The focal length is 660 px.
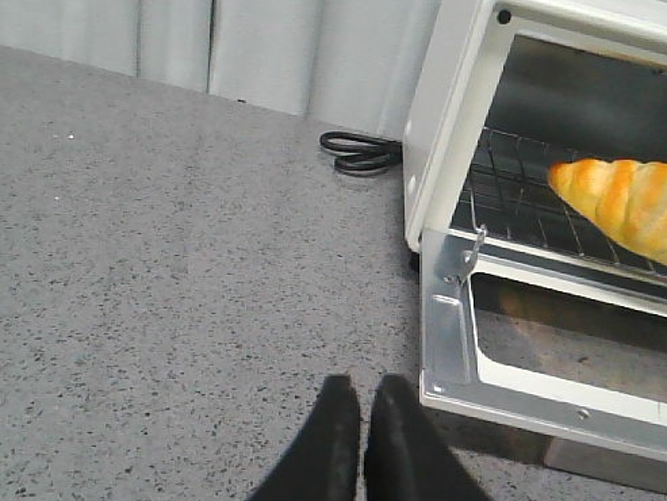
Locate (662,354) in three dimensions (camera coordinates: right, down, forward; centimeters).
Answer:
(22.8, 7.2, 45.6)

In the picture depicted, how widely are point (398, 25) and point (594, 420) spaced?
0.45 meters

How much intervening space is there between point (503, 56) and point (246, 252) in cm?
21.0

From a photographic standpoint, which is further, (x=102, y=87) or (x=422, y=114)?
(x=102, y=87)

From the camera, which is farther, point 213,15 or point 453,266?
point 213,15

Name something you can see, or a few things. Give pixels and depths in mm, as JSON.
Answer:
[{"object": "grey speckled table", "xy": [125, 275], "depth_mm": 411}]

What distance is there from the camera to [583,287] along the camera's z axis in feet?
1.44

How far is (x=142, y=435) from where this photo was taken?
312 mm

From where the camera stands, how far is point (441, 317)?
0.38 m

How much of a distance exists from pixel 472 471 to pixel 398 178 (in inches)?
13.39

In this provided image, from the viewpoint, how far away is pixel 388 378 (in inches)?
4.28

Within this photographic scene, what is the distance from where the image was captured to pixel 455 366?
34.3 centimetres

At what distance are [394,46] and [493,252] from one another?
305 millimetres

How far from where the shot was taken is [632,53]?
383mm

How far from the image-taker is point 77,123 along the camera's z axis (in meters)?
0.57

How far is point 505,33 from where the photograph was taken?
38.3cm

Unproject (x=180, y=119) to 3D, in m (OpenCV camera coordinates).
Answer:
(-0.142, -0.121, 0.627)

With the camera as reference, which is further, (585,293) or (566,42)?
(585,293)
